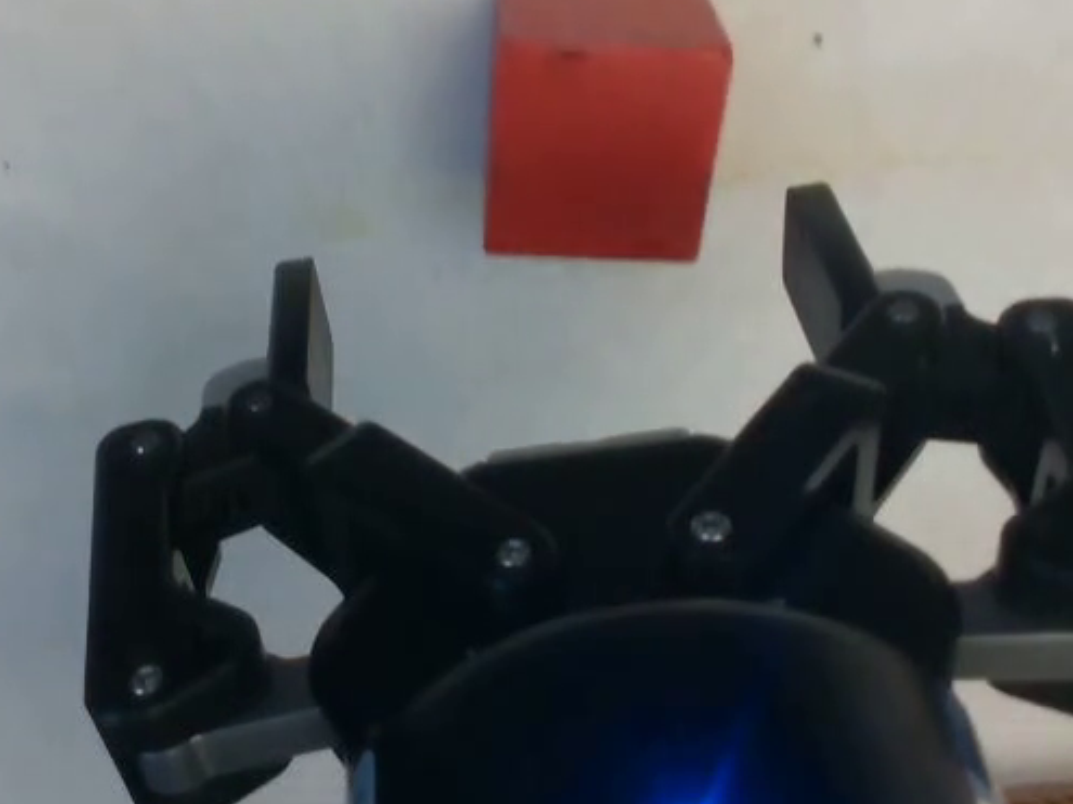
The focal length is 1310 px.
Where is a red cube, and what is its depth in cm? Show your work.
Position in the image: (612, 74)
Endpoints: (493, 116), (720, 127)
Size in the image = √((720 − 493)² + (127 − 116)²) = 227 px
Physical size ≈ 4.8 cm
Depth = focal length × physical size ÷ size in the image = 1310 × 4.8 ÷ 227 = 27.7 cm
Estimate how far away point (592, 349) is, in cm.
36.8
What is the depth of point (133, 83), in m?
0.33
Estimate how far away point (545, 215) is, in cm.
29.2
